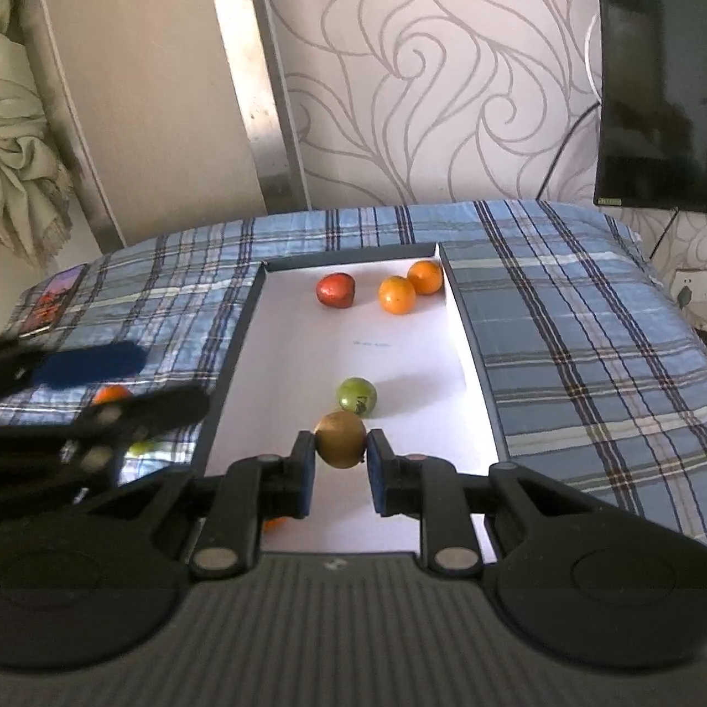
What's the depth of the brown round fruit at x=339, y=438 in this frame? Use cm.
12.9 cm
How far is the brown round fruit at x=339, y=438 away from the red fruit at x=335, y=290? Use cm.
24.2 cm
For a two-finger grasp, how wide is the red fruit at x=335, y=290? Use cm.
3.5 cm
Quick one: the green fruit at x=356, y=395 or the white tray, which is farther out from the camera?
the white tray
Measure how far the phone at x=53, y=299 and the green fruit at x=356, y=395 are from each other. Use cm.
51.1 cm
